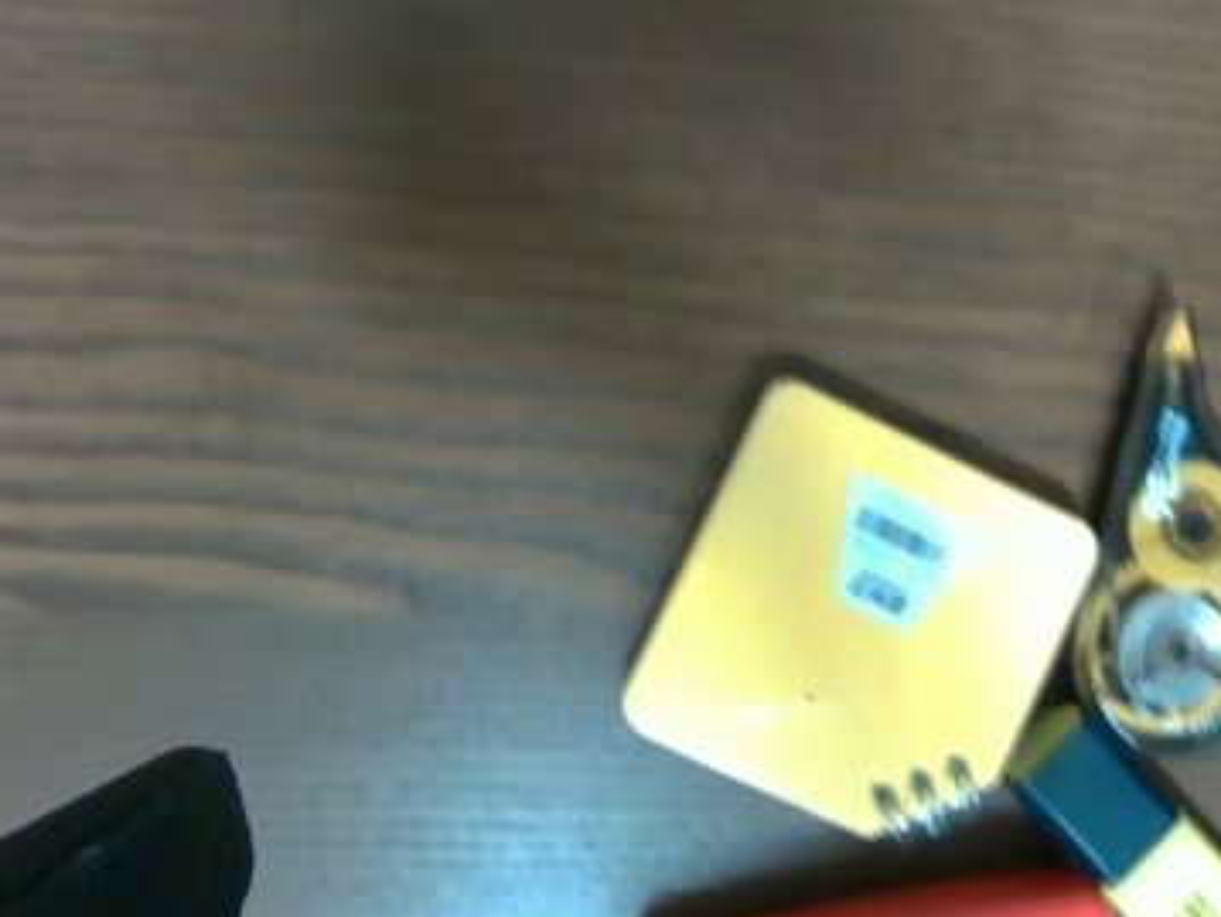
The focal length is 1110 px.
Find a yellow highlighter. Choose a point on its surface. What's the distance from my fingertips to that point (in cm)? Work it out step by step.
Where the fingertips would meet: pixel (734, 812), depth ≈ 9.5 cm
Yellow highlighter: pixel (1171, 881), depth ≈ 23.9 cm
Forward = object depth − fingertip depth = 23.9 − 9.5 = 14.4 cm
Right of the fingertips ≈ 9.3 cm
Down from the fingertips ≈ 6.6 cm
Total distance = √(forward² + right² + down²) = √(14.4² + 9.3² + 6.6²) = 18.4 cm
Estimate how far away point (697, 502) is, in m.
0.243
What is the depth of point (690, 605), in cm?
23.1
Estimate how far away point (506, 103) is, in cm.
23.9
